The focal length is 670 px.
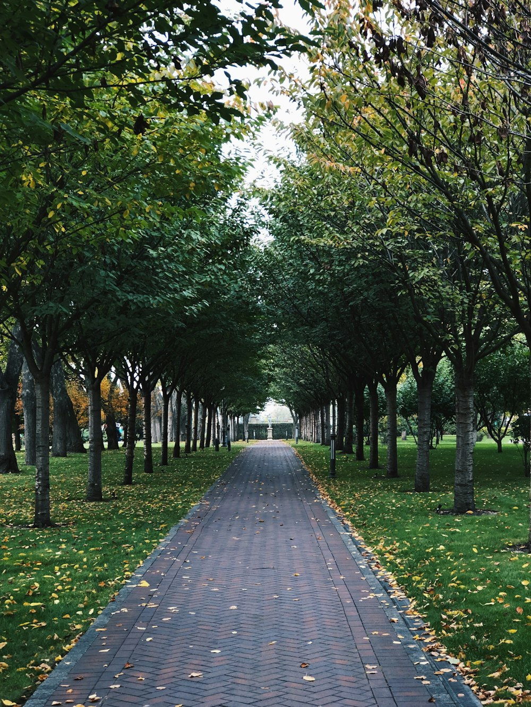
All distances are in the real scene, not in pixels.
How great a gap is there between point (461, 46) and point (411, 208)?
12.3ft

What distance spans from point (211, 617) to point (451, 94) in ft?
21.4

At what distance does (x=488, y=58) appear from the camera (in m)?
6.10

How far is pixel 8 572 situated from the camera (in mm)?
8969

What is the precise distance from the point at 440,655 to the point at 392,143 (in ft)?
19.7

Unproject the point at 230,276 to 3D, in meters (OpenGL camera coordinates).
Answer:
(-1.08, 2.37, -20.58)

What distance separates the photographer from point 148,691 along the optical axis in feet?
16.7

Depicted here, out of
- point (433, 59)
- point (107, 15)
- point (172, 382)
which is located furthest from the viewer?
point (172, 382)

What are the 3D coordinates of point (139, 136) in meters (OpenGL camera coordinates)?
(-1.67, 2.89, -8.96)

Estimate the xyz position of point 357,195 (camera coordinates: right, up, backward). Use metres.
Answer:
(1.58, 2.72, -11.59)

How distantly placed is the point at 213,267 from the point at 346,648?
41.6ft

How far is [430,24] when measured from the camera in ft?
18.5

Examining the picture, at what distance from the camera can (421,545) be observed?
33.8 feet

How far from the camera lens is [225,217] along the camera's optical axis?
19.4 m

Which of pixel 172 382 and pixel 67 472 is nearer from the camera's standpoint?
pixel 67 472

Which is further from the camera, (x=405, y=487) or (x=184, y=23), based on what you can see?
(x=405, y=487)

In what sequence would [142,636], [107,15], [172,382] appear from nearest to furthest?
[107,15], [142,636], [172,382]

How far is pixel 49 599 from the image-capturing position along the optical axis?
764 cm

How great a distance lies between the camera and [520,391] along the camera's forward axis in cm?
2973

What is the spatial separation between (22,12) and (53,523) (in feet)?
33.5

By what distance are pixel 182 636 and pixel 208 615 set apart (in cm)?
70

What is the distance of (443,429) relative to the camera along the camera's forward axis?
200 ft

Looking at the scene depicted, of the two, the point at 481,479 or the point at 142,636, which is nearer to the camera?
the point at 142,636
